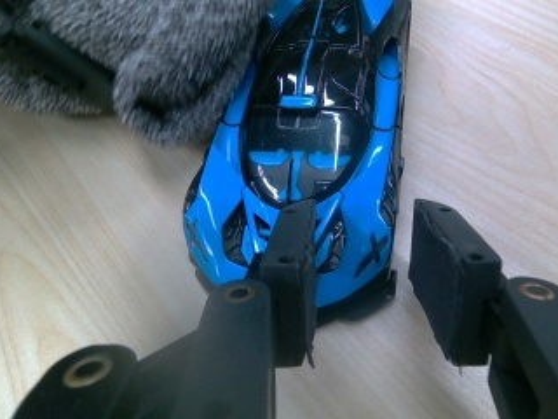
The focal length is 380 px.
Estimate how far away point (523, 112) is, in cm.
14.8
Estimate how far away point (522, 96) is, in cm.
15.2
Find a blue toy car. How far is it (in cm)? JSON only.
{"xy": [307, 144], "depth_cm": 12.2}
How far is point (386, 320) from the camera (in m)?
0.119
